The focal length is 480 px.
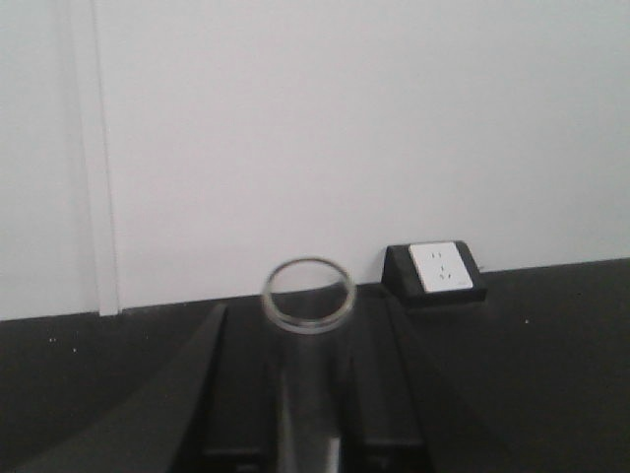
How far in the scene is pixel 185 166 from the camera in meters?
0.651

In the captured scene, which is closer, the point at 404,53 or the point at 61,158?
the point at 61,158

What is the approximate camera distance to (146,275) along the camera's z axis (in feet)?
2.264

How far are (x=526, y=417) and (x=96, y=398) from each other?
479 mm

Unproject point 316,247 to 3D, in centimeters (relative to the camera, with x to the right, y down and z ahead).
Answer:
(2.1, 4.9, 76.4)

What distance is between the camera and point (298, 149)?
2.275 feet

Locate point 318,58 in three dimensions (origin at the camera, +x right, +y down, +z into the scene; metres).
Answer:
(0.021, -0.213, 0.654)

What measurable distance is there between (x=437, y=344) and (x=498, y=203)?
0.992 ft

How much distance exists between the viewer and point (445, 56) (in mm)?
710

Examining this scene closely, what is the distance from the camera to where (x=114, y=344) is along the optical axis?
2.035 feet

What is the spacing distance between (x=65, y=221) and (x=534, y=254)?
0.793m

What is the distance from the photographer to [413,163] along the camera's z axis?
2.496 ft

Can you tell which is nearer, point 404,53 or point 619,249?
point 404,53

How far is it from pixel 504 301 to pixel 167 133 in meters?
0.587

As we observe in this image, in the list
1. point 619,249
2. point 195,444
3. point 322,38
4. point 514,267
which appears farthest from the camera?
point 619,249

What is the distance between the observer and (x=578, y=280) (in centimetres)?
88.6

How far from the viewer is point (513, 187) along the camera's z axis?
839 millimetres

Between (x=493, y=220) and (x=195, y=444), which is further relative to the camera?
(x=493, y=220)

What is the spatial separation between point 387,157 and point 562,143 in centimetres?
33.1

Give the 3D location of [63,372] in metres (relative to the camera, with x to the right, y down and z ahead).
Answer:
(-0.276, 0.180, 0.564)

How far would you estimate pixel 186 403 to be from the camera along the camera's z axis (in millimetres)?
79

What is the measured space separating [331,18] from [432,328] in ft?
1.496

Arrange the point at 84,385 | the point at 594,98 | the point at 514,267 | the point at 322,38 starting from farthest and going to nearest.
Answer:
1. the point at 514,267
2. the point at 594,98
3. the point at 322,38
4. the point at 84,385
